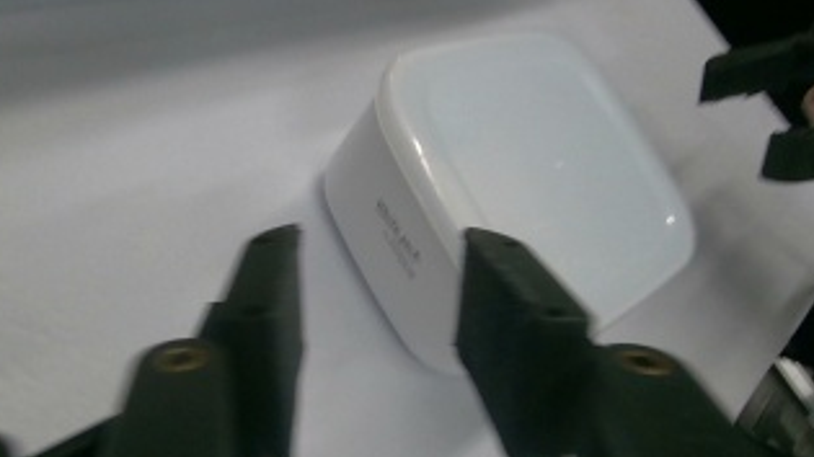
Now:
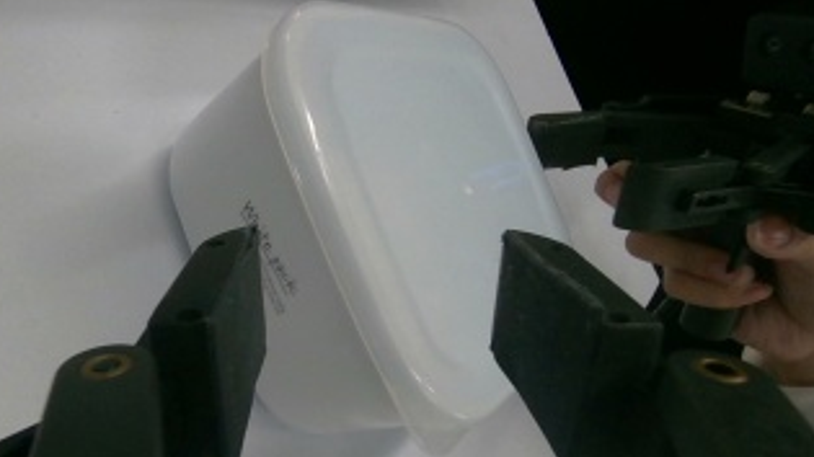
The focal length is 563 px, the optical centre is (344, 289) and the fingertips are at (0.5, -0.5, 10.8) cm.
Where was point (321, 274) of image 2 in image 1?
[436, 245]
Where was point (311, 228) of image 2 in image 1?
[424, 212]
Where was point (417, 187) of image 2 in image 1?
[507, 171]
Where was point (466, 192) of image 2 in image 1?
[559, 166]
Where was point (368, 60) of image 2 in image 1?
[458, 82]
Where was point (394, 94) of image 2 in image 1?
[482, 103]
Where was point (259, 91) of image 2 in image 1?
[376, 121]
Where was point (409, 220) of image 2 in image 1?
[500, 197]
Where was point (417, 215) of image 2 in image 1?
[507, 193]
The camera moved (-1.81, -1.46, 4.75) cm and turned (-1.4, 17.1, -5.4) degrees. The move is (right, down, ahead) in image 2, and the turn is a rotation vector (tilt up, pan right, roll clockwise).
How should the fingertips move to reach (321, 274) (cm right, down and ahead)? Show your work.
Match in image 1: (436, 245)
Lens distortion: small
Corrected for the turn = (436, 245) rotated by (1.4, -17.1, 5.4) degrees = (271, 232)
Parallax in x = 271 - 321 = -50 px
Pixels from centre = 271 - 344 = -73 px
Depth = (focal length * move right - pixels from centre * move ahead) / parallax = (563 * (-1.81) - (-73) * 4.75) / (-50) = (-1019.03 - (-346.75)) / (-50) = -672.28 / (-50) = 13.4 cm
Right of the camera = (x - centre x) * depth / focal length = (321 - 344) * 13.4 / 563 = -0.5 cm
Down from the camera = (y - centre y) * depth / focal length = (274 - 289) * 13.4 / 563 = -0.4 cm
Offset = (right, down, depth) - fingertips = (-0.5, -0.4, 13.4) - (0.5, -0.5, 10.8) = (-1.0, 0.1, 2.6) cm
Would the fingertips close on that exact spot? no
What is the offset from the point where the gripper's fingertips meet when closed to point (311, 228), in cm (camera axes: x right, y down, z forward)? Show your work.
Match in image 1: (424, 212)
Lens distortion: small
Corrected for the turn = (424, 212) rotated by (1.4, -17.1, 5.4) degrees = (263, 198)
Parallax in x = 263 - 311 = -48 px
Pixels from centre = 263 - 344 = -81 px
Depth = (focal length * move right - pixels from centre * move ahead) / parallax = (563 * (-1.81) - (-81) * 4.75) / (-48) = (-1019.03 - (-384.75)) / (-48) = -634.28 / (-48) = 13.2 cm
Right of the camera = (x - centre x) * depth / focal length = (311 - 344) * 13.2 / 563 = -0.8 cm
Down from the camera = (y - centre y) * depth / focal length = (228 - 289) * 13.2 / 563 = -1.4 cm
Offset = (right, down, depth) - fingertips = (-0.8, -1.4, 13.2) - (0.5, -0.5, 10.8) = (-1.3, -0.9, 2.4) cm
Would the fingertips close on that exact spot? no
